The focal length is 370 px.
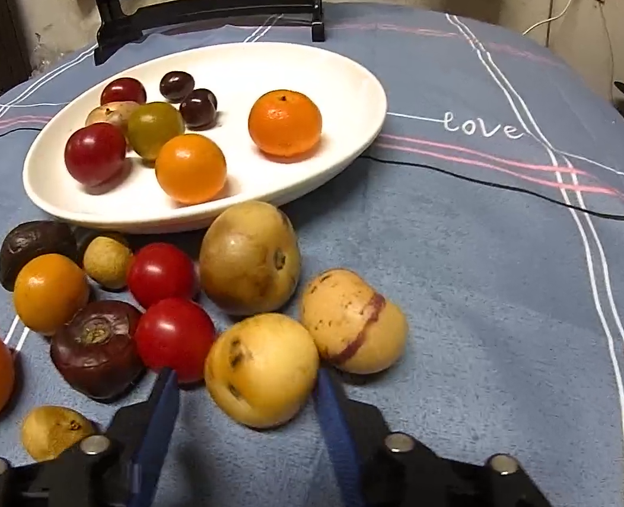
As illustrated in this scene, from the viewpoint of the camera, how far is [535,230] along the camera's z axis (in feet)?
0.609

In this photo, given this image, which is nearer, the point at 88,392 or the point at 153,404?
the point at 153,404

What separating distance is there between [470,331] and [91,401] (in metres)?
0.161

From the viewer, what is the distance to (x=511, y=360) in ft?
0.441

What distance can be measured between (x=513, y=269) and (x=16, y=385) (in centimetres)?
24.9

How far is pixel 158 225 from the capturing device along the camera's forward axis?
0.484ft

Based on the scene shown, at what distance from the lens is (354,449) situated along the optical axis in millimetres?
75

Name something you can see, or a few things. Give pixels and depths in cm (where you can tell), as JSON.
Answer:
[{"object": "spotted yellow fruit", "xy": [263, 370], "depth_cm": 10.1}, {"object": "small tan fruit", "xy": [56, 432], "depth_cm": 9.0}, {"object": "black mirror stand", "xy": [207, 8]}]

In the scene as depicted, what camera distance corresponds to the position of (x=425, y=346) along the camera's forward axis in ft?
0.460

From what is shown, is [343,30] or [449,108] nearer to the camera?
[449,108]

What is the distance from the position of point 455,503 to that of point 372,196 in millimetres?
162

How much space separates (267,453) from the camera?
0.365 feet

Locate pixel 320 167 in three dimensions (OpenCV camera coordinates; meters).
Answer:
(0.004, -0.039, 0.163)

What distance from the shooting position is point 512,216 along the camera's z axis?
0.192 metres

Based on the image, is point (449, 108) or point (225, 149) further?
point (449, 108)

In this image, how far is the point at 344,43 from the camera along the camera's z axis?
0.407 meters

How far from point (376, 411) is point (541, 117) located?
326 mm

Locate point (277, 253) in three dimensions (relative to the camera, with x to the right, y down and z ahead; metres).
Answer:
(-0.013, 0.000, 0.134)
